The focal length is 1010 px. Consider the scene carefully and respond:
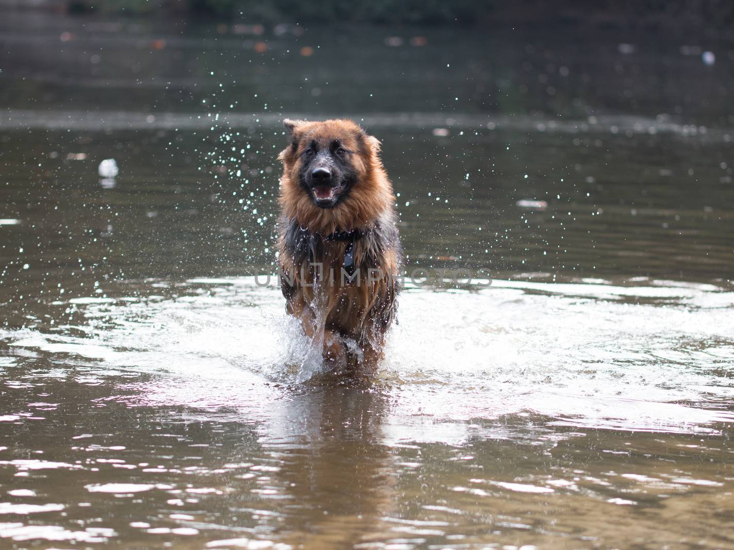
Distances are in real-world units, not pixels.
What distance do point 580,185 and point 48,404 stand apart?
8850 millimetres

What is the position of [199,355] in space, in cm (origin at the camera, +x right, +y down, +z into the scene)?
(-115, 56, 698)

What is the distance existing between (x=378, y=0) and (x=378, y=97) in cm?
2506

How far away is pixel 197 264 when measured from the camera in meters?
9.55

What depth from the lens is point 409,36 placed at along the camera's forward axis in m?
38.8

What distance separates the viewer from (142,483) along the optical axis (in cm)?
473

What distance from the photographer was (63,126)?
16819 millimetres

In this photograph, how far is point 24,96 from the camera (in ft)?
64.8

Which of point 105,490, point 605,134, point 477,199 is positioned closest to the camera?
point 105,490

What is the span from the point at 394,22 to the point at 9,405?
135 feet

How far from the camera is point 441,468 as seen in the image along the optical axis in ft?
16.4

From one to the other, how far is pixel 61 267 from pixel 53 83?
14.1 meters

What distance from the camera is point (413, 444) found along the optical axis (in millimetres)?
5351

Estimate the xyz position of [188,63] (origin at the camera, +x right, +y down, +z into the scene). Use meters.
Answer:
(-4.87, -5.78, 27.63)

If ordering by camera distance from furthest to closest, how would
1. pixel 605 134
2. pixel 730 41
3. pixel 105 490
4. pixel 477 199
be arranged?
pixel 730 41
pixel 605 134
pixel 477 199
pixel 105 490

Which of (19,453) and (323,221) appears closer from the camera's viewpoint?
(19,453)

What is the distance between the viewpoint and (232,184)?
1322cm

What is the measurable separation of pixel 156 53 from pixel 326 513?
26973mm

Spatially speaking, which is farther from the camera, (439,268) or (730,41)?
(730,41)

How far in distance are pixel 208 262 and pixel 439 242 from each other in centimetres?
236

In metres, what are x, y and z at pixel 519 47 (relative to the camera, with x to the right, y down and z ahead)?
(5.26, -7.87, 35.01)

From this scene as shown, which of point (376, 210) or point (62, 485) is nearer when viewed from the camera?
point (62, 485)

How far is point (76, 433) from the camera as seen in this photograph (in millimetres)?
5378
